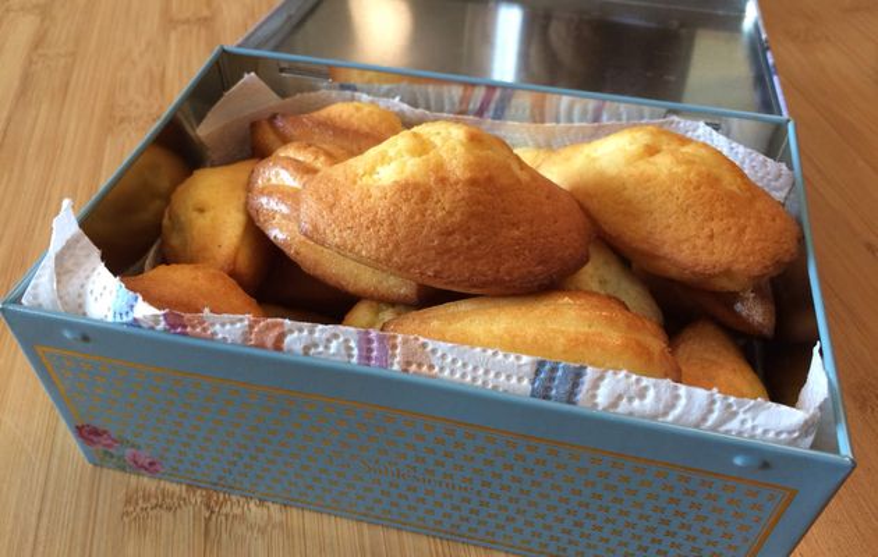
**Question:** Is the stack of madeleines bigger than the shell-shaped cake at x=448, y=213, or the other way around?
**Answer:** stack of madeleines

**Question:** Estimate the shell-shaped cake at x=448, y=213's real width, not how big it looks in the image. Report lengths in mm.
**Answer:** 41

